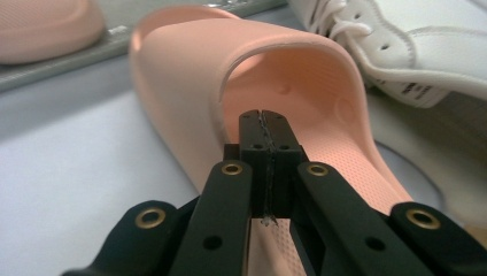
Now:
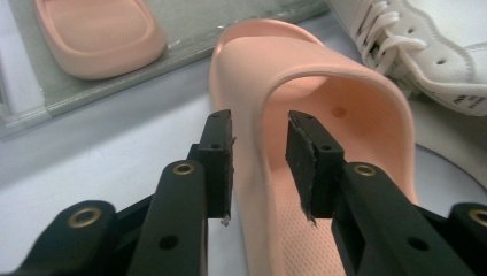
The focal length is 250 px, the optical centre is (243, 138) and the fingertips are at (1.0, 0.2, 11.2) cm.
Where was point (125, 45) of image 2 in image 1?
[47, 24]
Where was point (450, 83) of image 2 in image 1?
[394, 69]
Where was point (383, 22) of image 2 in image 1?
[331, 8]
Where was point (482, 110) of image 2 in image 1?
[429, 101]
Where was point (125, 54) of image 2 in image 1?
[48, 35]
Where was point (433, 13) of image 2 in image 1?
out of view
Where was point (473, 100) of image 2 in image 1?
[419, 90]
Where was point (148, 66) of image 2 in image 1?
[81, 51]
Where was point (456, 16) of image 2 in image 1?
[400, 2]
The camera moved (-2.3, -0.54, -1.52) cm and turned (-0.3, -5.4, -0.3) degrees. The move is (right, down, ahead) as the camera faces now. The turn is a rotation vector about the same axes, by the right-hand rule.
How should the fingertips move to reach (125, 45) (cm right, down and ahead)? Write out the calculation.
Same point in image 1: (47, 24)
Lens distortion: small
Corrected for the turn = (47, 24) rotated by (0.3, 5.4, 0.3) degrees = (83, 29)
Disparity in x = 83 - 125 = -42 px
Pixels from centre = 83 - 243 = -160 px
Depth = (focal length × move right - pixels from centre × move ahead) / disparity = (250 × (-2.3) - (-160) × (-1.52)) / (-42) = (-575 - 243.2) / (-42) = -818.2 / (-42) = 19.5 cm
Right of the camera = (x - centre x) × depth / focal length = (125 - 243) × 19.5 / 250 = -9.2 cm
Down from the camera = (y - centre y) × depth / focal length = (45 - 138) × 19.5 / 250 = -7.3 cm
Offset = (right, down, depth) - fingertips = (-9.2, -7.3, 19.5) - (1.0, 0.2, 11.2) = (-10.2, -7.5, 8.3) cm
Would closing now pinch that exact spot? no
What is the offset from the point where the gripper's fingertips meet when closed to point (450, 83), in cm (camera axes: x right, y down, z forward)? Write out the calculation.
Same point in image 1: (394, 69)
Lens distortion: small
Corrected for the turn = (394, 69) rotated by (0.3, 5.4, 0.3) degrees = (429, 64)
Disparity in x = 429 - 450 = -21 px
Pixels from centre = 429 - 243 = 186 px
Depth = (focal length × move right - pixels from centre × move ahead) / disparity = (250 × (-2.3) - 186 × (-1.52)) / (-21) = (-575 - (-282.72)) / (-21) = -292.28 / (-21) = 13.9 cm
Right of the camera = (x - centre x) × depth / focal length = (450 - 243) × 13.9 / 250 = 11.5 cm
Down from the camera = (y - centre y) × depth / focal length = (83 - 138) × 13.9 / 250 = -3.1 cm
Offset = (right, down, depth) - fingertips = (11.5, -3.1, 13.9) - (1.0, 0.2, 11.2) = (10.5, -3.3, 2.7) cm
Would closing now pinch that exact spot? no
